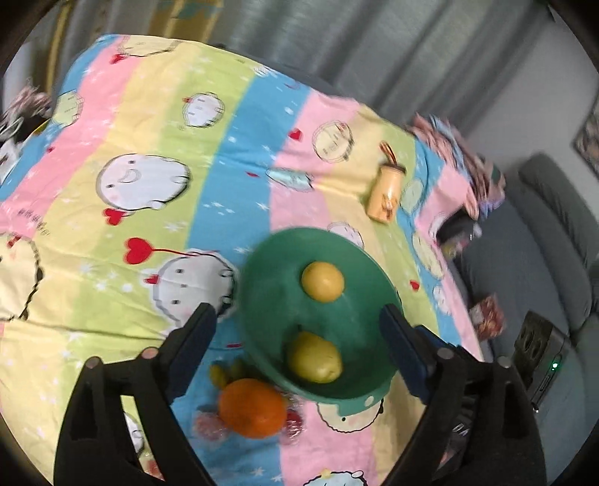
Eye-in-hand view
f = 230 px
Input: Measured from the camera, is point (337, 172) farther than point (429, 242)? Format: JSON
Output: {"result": false}
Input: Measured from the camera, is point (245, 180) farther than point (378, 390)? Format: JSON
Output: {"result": true}
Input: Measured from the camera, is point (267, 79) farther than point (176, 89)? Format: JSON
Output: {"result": true}
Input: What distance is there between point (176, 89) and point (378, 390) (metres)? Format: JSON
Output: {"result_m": 0.555}
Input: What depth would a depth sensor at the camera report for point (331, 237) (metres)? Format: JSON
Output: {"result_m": 0.300}
